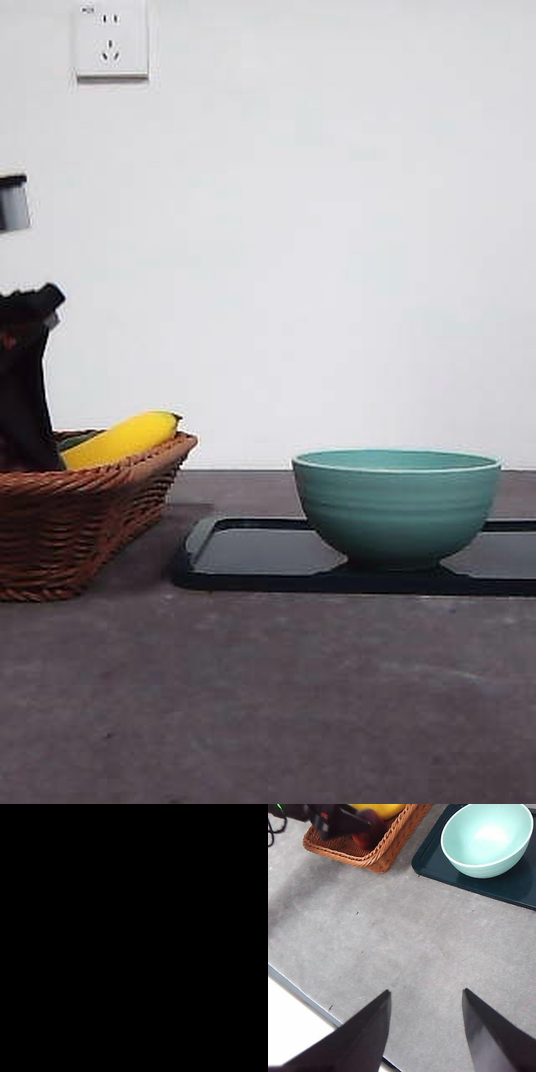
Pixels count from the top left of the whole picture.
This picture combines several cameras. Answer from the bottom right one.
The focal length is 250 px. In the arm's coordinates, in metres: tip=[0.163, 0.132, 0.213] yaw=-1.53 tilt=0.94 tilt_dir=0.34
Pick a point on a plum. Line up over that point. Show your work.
Plum: at (368, 837)
Going straight down, the gripper lands at: (489, 1044)
Offset right in the picture ≈ -0.155 m
Offset up in the picture ≈ 0.320 m
Picture right, in the arm's axes = (cos(yaw), sin(yaw)) = (cos(-1.53), sin(-1.53)) = (0.041, -0.999)
Picture up, in the arm's axes = (-sin(yaw), cos(yaw)) = (0.999, 0.041)
Move = offset right * picture right + offset up * picture up = -0.155 * (0.041, -0.999) + 0.320 * (0.999, 0.041) = (0.313, 0.168) m
New position = tip + move = (0.163, 0.132) + (0.313, 0.168) = (0.476, 0.300) m
Length of the move = sqrt(0.313^2 + 0.168^2) = 0.355 m
Lined up before moving (within 0.02 m)? 0.355 >= 0.02, so no
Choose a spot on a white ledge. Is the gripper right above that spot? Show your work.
White ledge: at (275, 1022)
Going straight down, the gripper lands at: (489, 1044)
Offset right in the picture ≈ -0.321 m
Offset up in the picture ≈ 0.039 m
Picture right, in the arm's axes = (cos(yaw), sin(yaw)) = (cos(-1.53), sin(-1.53)) = (0.041, -0.999)
Picture up, in the arm's axes = (-sin(yaw), cos(yaw)) = (0.999, 0.041)
Move = offset right * picture right + offset up * picture up = -0.321 * (0.041, -0.999) + 0.039 * (0.999, 0.041) = (0.026, 0.322) m
New position = tip + move = (0.163, 0.132) + (0.026, 0.322) = (0.189, 0.454) m
Length of the move = sqrt(0.026^2 + 0.322^2) = 0.323 m
Lined up (within 0.02 m)? 0.323 >= 0.02, so no
